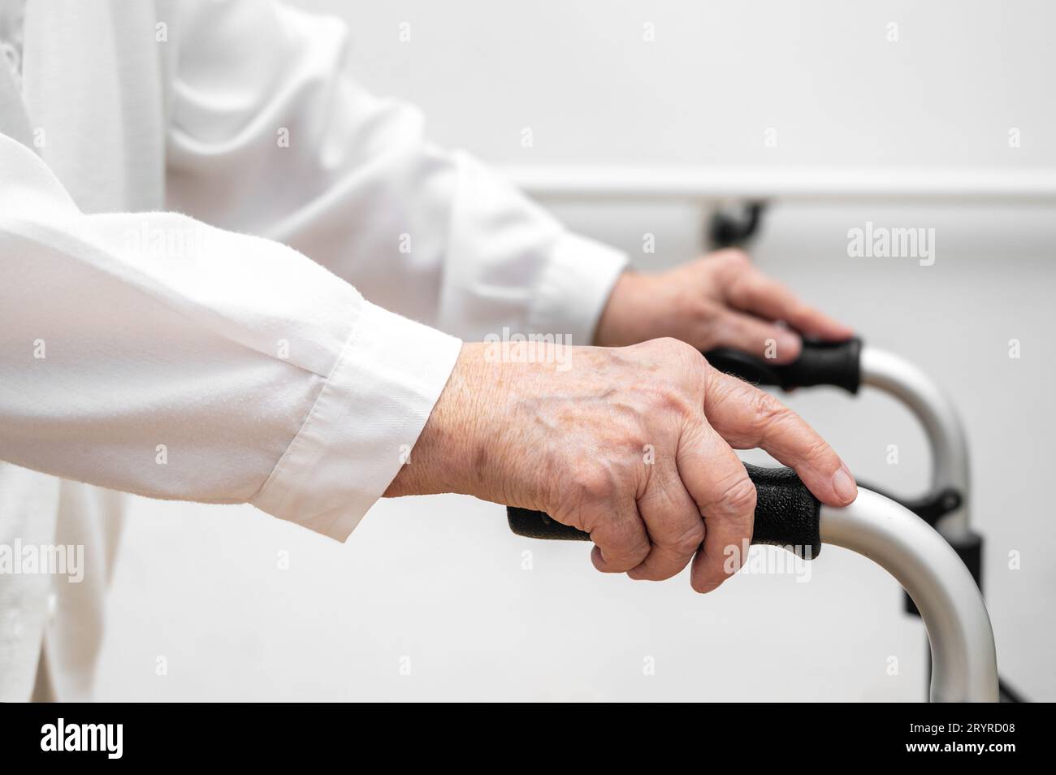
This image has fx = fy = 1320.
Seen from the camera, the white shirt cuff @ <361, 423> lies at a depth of 499 millimeters.
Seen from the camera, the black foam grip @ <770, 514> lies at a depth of 496 millimeters.
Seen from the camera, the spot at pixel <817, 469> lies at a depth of 503 millimeters.
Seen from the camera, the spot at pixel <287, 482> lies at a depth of 506 millimeters.
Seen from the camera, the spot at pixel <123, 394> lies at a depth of 492 millimeters.
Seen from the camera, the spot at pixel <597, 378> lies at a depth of 513 millimeters.
